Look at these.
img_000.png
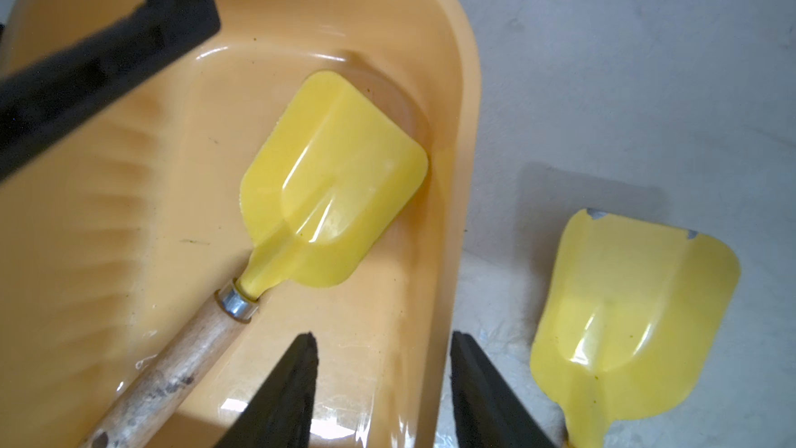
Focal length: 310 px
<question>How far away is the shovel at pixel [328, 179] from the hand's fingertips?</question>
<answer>~2.8 inches</answer>
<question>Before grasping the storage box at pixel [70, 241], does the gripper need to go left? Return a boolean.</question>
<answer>True</answer>
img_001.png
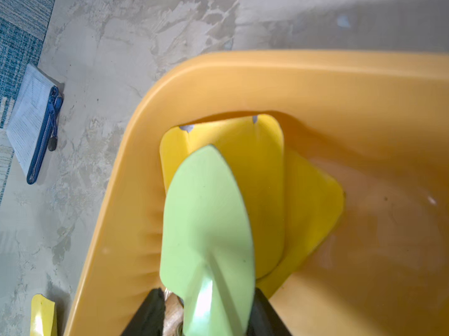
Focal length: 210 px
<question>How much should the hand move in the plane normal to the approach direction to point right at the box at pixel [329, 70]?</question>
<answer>Right 1.4 inches, up 3.4 inches</answer>
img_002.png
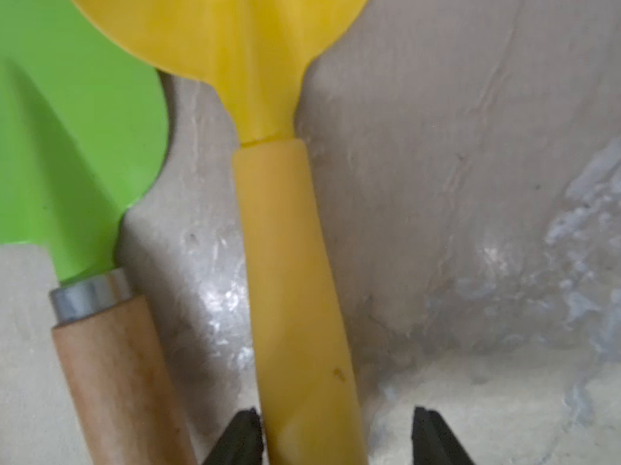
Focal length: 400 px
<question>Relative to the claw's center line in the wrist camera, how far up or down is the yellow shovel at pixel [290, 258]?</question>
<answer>Up 1.6 inches</answer>
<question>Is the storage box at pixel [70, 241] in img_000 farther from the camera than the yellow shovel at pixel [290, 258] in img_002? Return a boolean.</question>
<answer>True</answer>
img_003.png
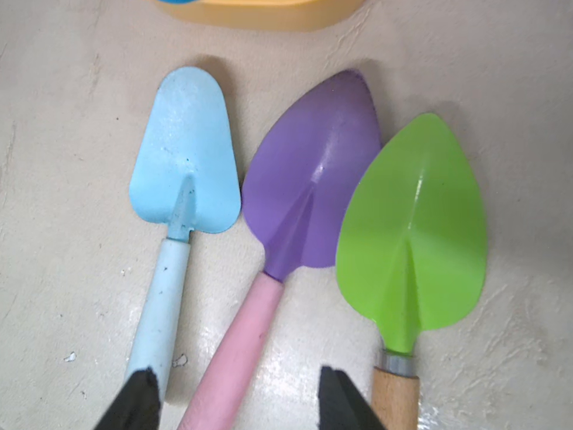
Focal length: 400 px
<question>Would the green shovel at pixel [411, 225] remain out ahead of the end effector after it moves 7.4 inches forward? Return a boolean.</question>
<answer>False</answer>
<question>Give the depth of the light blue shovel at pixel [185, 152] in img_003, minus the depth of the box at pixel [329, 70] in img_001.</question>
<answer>7.4 inches</answer>
